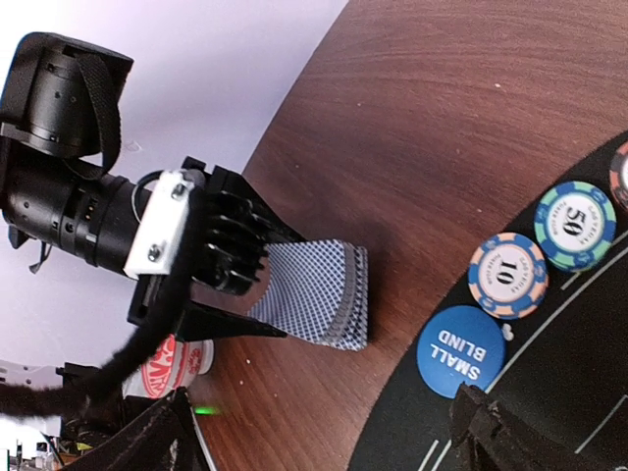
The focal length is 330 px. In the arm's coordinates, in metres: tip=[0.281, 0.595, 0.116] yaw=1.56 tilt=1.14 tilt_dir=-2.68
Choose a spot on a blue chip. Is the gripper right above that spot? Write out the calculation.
Blue chip: pixel (461, 348)
Where the gripper would land: (447, 401)
Gap right in the picture ≈ 0.012 m
Gap up in the picture ≈ 0.025 m
Picture right, in the arm's axes = (cos(yaw), sin(yaw)) = (cos(1.56), sin(1.56)) = (0.011, 1.000)
Picture up, in the arm's axes = (-sin(yaw), cos(yaw)) = (-1.000, 0.011)
Move = gap right * picture right + gap up * picture up = 0.012 * (0.011, 1.000) + 0.025 * (-1.000, 0.011) = (-0.025, 0.012) m
Goal = tip + move = (0.281, 0.595) + (-0.025, 0.012) = (0.256, 0.607) m
Length of the move = sqrt((-0.025)^2 + 0.012^2) = 0.028 m
Lined up (within 0.02 m)? 0.028 >= 0.02, so no
